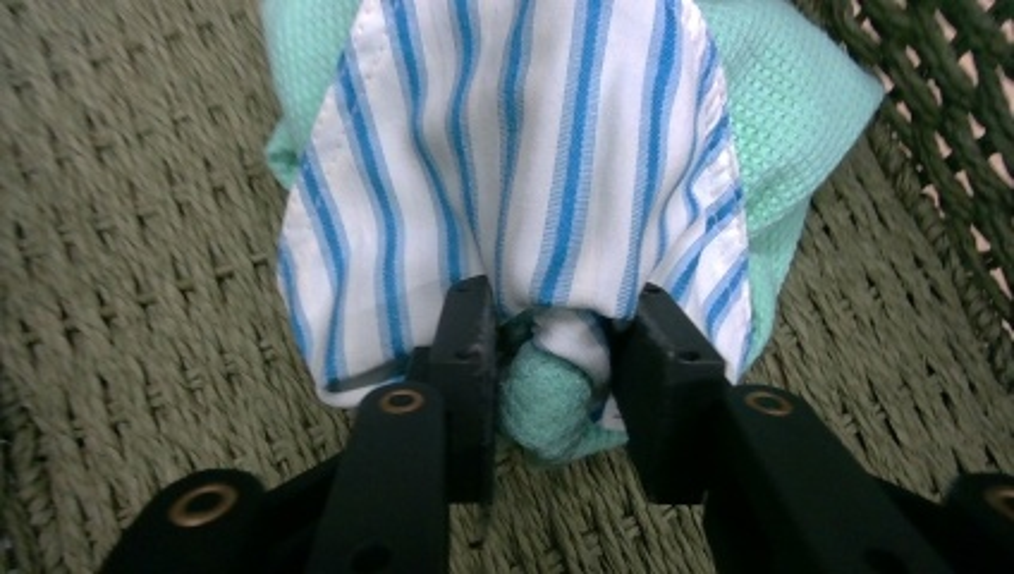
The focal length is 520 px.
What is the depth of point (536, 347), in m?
0.089
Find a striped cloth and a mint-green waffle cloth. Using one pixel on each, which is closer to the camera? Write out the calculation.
Striped cloth: pixel (520, 156), depth ≈ 8.2 cm
Mint-green waffle cloth: pixel (804, 96), depth ≈ 11.6 cm
Depths: 8.2 < 11.6
Closer to the camera: striped cloth
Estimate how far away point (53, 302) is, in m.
0.142
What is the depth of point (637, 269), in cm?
8.4
